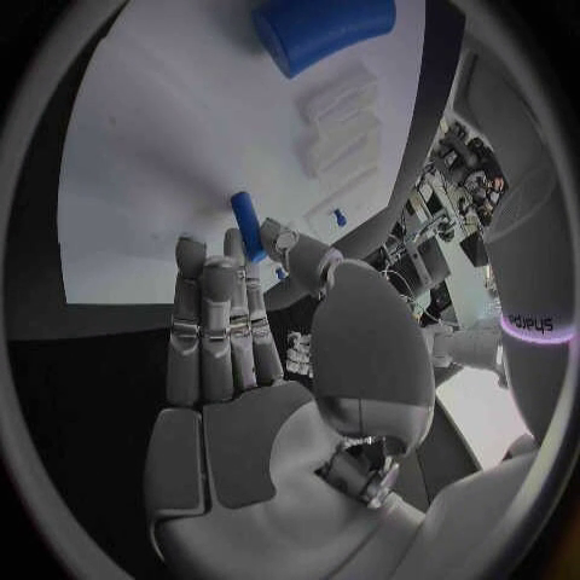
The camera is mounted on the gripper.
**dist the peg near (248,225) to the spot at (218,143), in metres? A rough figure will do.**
0.05 m.

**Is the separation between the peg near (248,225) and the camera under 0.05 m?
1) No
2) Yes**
1)

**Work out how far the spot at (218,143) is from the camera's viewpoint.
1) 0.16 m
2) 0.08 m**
2)

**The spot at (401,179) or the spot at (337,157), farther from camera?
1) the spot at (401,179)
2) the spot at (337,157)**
1)

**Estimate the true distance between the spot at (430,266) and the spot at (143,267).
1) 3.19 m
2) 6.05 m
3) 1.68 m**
3)

